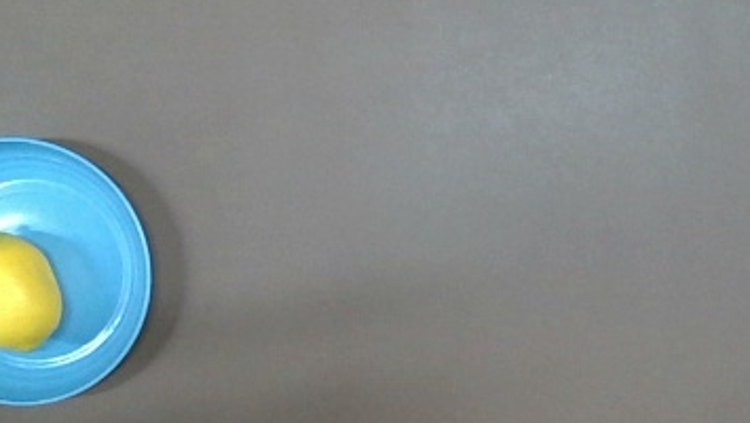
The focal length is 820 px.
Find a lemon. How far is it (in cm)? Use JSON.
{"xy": [9, 286], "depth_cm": 56.2}
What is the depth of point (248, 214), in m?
0.618
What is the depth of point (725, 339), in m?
0.625
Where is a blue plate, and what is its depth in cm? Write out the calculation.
Position in the image: (32, 189)
Edge pixels: (17, 138), (17, 405)
Size in pixels = 405 - 138 = 267 px
True size ~ 19.8 cm
Depth = focal length * true size / size in pixels = 820 * 19.8 / 267 = 60.8 cm
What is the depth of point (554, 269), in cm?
62.1
